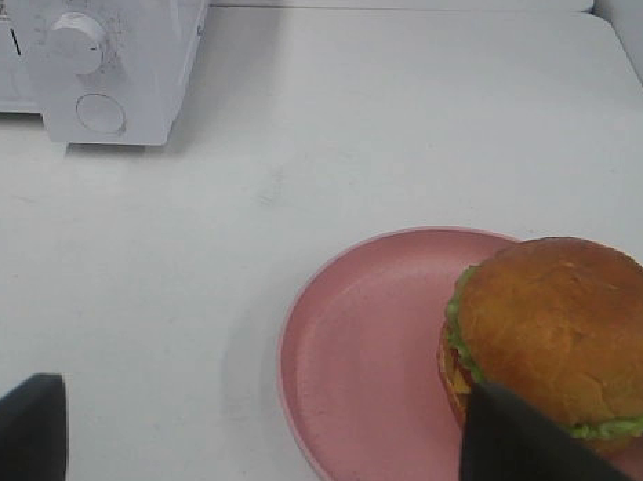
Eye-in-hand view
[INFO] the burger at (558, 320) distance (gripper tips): 21.2 centimeters.
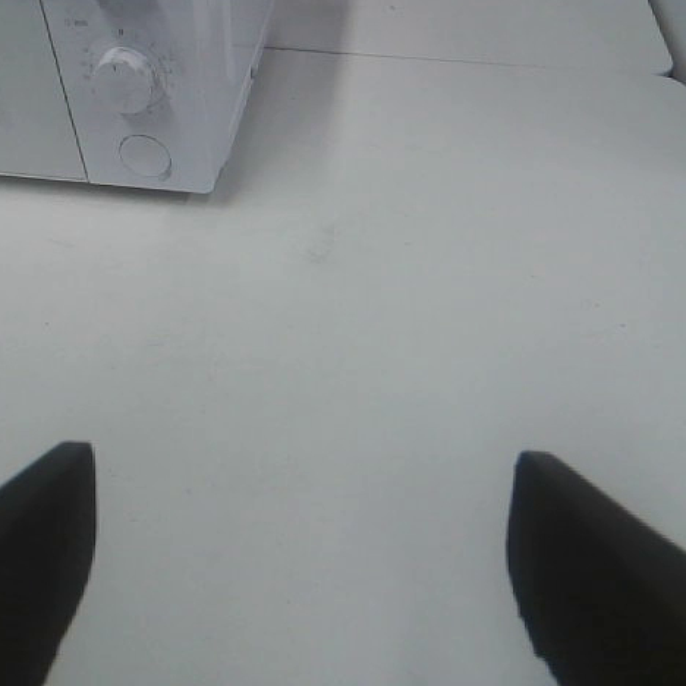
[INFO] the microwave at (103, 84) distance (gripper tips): 39.7 centimeters.
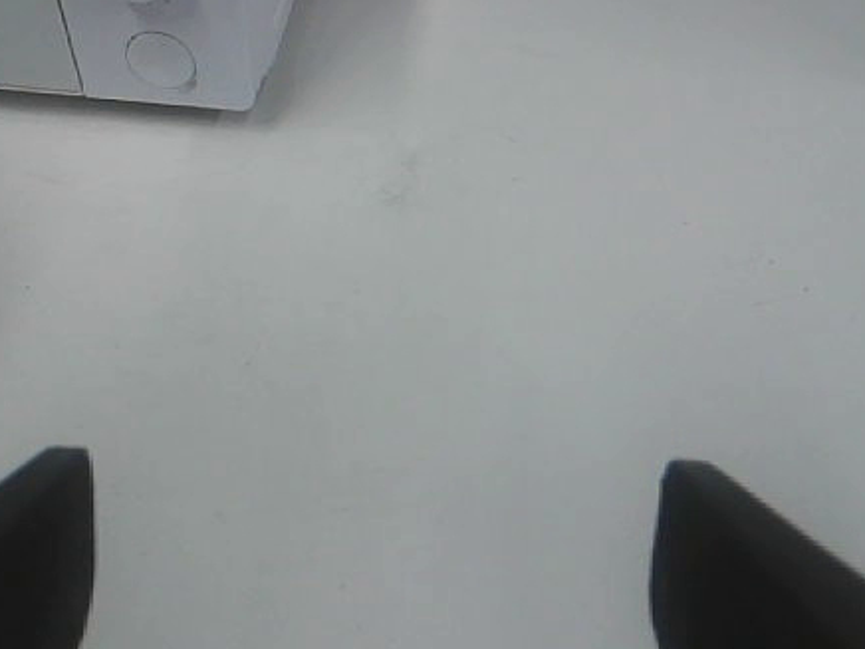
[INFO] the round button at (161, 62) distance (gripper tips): 43.1 centimeters.
